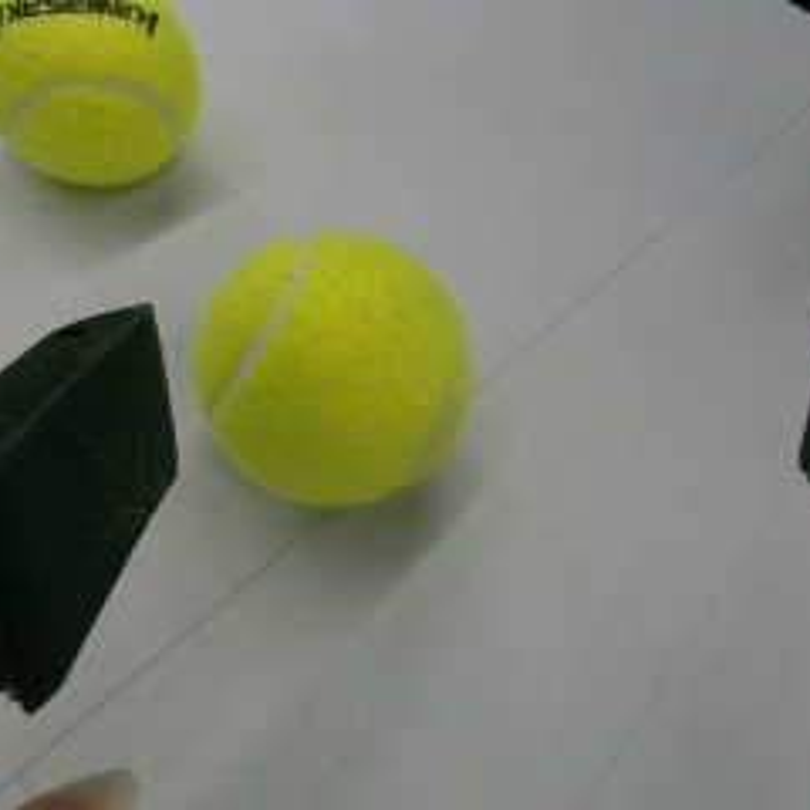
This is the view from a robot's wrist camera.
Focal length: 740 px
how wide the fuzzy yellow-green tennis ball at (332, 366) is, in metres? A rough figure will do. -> 0.06 meters
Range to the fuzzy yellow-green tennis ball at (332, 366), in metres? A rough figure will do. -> 0.15 meters
